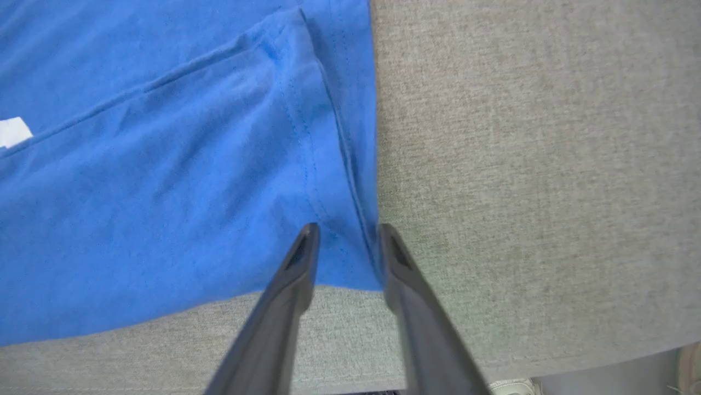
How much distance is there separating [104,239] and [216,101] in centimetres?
8.1

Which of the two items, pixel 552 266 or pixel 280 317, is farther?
pixel 552 266

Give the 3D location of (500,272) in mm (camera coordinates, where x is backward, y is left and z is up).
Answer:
(-118, -67, -34)

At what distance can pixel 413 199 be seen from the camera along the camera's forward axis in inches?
4.76

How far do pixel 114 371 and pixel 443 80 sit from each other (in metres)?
0.223

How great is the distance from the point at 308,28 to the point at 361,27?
0.024 meters

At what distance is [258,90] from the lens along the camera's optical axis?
112mm

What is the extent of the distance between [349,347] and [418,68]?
0.134 metres

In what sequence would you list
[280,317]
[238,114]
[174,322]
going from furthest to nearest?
1. [174,322]
2. [238,114]
3. [280,317]

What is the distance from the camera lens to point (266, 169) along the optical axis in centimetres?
10.8

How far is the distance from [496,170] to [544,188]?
0.021 meters

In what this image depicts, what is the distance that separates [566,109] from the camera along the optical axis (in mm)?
116

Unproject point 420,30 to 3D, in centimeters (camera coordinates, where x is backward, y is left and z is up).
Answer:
(-12.3, -3.3, 7.6)

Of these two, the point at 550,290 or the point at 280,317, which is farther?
the point at 550,290

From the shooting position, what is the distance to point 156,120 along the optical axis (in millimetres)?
117

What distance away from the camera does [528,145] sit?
116 mm

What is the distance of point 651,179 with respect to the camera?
4.46 inches

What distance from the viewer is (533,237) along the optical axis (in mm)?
115

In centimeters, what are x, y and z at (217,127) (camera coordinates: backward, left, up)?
(-11.2, 5.5, 2.9)

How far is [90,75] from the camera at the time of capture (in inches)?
4.82

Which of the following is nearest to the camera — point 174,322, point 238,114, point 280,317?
point 280,317

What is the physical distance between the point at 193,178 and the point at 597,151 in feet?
0.576

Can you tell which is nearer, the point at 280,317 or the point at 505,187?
the point at 280,317
